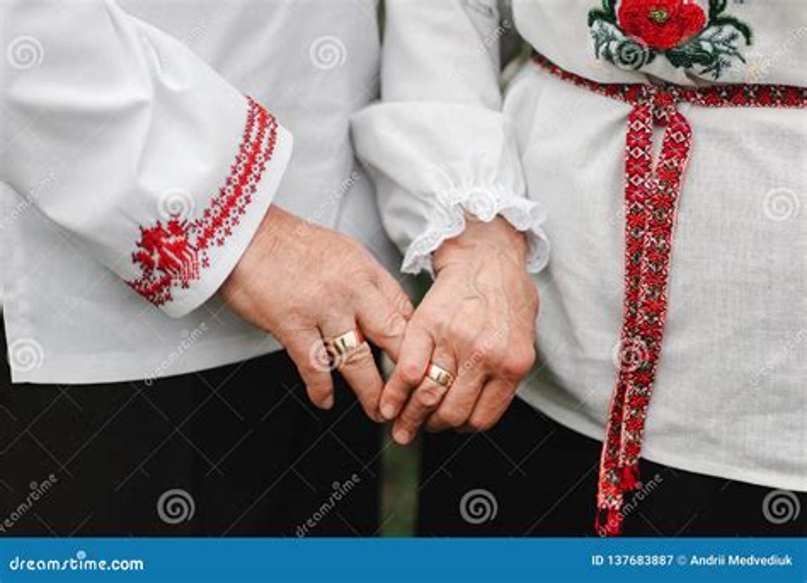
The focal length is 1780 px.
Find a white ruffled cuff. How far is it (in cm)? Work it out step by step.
Location: (486, 213)
Edges: (412, 241), (545, 215)
Size in the image = sqrt((545 - 412)^2 + (241 - 215)^2) = 136 px
Real size ≈ 9.6 cm
Depth = focal length * real size / size in the image = 1780 * 9.6 / 136 = 125.6 cm
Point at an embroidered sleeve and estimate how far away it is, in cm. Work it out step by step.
Location: (210, 225)
Edges: (152, 302), (280, 126)
Size in the image = sqrt((280 - 152)^2 + (302 - 126)^2) = 218 px
Real size ≈ 14.8 cm
Depth = focal length * real size / size in the image = 1780 * 14.8 / 218 = 120.8 cm
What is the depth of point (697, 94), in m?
1.219
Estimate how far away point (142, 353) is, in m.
1.269
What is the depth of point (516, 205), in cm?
125.9
